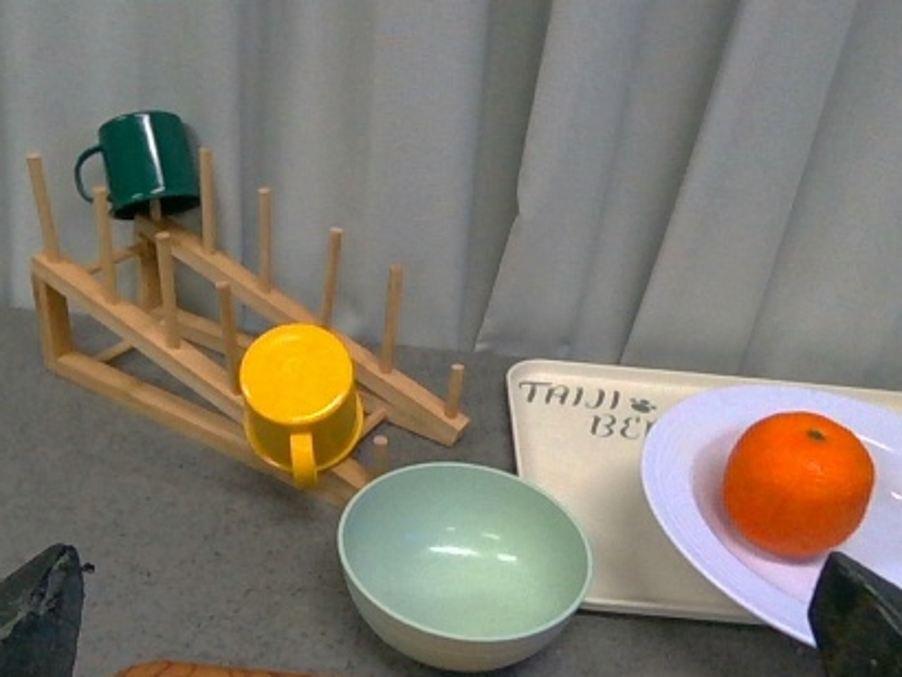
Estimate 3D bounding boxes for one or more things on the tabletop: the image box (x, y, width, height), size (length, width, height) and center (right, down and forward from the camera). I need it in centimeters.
- light green bowl: [337, 462, 255, 211]; [13.7, 13.2, 5.7]; [0.6, 13.5, 48.0] cm

